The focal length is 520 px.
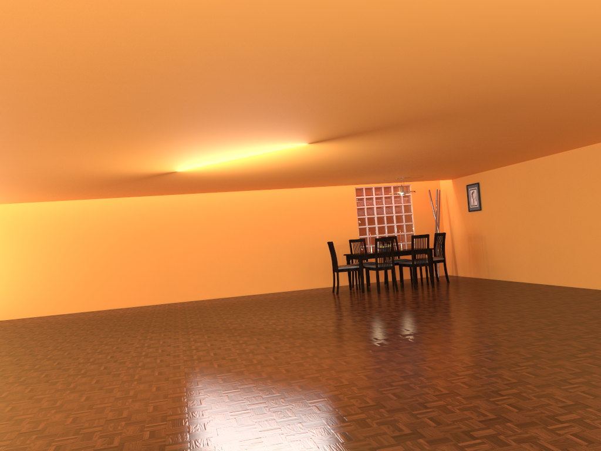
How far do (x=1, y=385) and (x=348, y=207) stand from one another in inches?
253

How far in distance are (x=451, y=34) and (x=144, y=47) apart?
1316mm

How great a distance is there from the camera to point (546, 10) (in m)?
2.09

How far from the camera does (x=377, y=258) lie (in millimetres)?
7580

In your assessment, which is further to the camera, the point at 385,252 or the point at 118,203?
the point at 118,203

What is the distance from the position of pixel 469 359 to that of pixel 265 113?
210 cm

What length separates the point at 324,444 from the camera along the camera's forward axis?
2.20 meters

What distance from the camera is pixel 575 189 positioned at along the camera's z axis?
6.43m

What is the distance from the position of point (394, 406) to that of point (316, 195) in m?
6.63

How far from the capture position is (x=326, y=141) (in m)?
4.58

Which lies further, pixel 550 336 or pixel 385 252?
pixel 385 252

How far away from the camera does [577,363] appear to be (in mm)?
3137

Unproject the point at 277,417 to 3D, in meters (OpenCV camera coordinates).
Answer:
(-0.12, 0.95, 2.59)

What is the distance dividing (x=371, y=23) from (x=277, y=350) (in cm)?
279

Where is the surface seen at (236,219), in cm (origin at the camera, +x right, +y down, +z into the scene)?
(-107, -9, 875)

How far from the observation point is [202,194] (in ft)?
28.3

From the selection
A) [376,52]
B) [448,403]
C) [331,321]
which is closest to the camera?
[376,52]

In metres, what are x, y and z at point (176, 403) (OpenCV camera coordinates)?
(-0.70, 1.01, 2.95)

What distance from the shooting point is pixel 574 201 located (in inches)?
254

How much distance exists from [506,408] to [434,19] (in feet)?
5.87

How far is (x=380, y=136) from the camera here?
455cm

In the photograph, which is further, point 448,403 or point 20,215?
point 20,215

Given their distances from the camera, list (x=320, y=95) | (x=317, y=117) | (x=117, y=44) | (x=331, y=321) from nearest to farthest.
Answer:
(x=117, y=44), (x=320, y=95), (x=317, y=117), (x=331, y=321)
